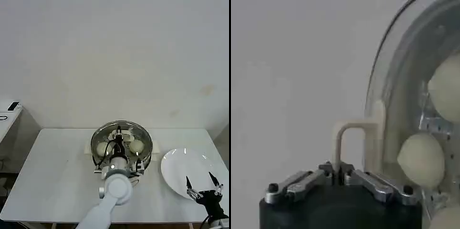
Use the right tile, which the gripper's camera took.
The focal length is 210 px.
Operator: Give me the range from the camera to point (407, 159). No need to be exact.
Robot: Approximately 0.30 m.
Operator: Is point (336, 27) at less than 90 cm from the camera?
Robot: Yes.
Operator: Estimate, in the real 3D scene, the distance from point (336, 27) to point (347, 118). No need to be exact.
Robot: Approximately 0.23 m.
